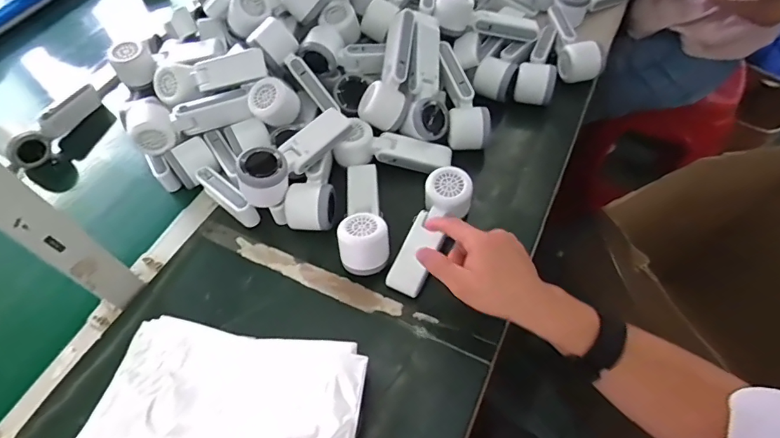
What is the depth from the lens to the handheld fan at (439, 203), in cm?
53.8
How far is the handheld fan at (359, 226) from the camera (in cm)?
56.0
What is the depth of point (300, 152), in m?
0.54
